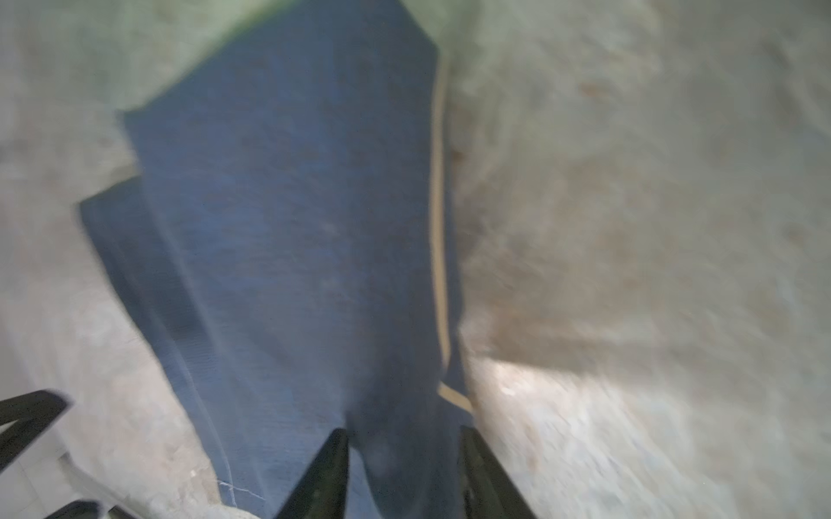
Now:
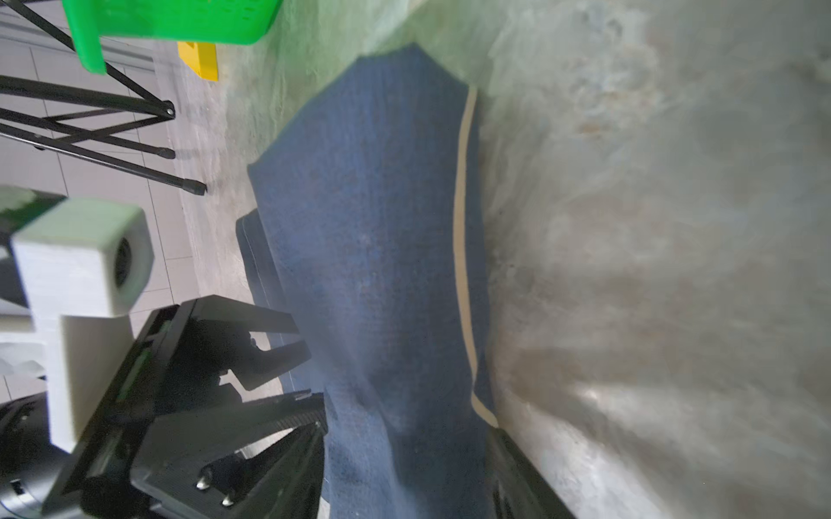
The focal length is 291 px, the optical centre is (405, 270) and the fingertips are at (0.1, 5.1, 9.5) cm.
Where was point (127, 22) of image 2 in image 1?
out of view
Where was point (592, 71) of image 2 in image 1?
[596, 30]
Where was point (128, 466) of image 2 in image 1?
out of view
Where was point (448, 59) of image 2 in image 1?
[419, 11]
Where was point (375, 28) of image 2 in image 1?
out of view
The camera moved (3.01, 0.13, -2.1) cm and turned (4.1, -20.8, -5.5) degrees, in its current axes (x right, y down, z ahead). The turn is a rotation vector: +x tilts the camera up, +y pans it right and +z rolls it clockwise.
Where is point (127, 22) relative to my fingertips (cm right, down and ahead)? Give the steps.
Match in image 1: out of view, so can't triangulate
Depth by eye ≈ 16.4 cm
Right of the camera ≈ -15.6 cm
Down from the camera ≈ -13.1 cm
From the fingertips = (right, down, depth) − fingertips = (-15.6, -13.1, 16.4) − (0.1, 5.1, 9.5) = (-15.7, -18.2, 6.9) cm
Between the fingers? no
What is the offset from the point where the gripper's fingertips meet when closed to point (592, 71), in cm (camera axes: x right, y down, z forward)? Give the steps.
Match in image 1: (596, 30)
Lens distortion: small
With the camera's turn undone = (596, 30) rotated by (-4.1, 20.8, 5.5) degrees = (817, 3)
Shift in x = 817 − 592 = 225 px
Pixels from centre = 817 − 405 = 412 px
Depth = (focal length × move right − pixels from centre × move ahead) / shift = (291 × 3.01 − 412 × (-2.1)) / 225 = (875.91 − (-865.2)) / 225 = 1741.11 / 225 = 7.7 cm
Right of the camera ≈ 5.0 cm
Down from the camera ≈ -4.9 cm
From the fingertips = (right, down, depth) − fingertips = (5.0, -4.9, 7.7) − (0.1, 5.1, 9.5) = (4.9, -10.0, -1.8) cm
Between the fingers? no
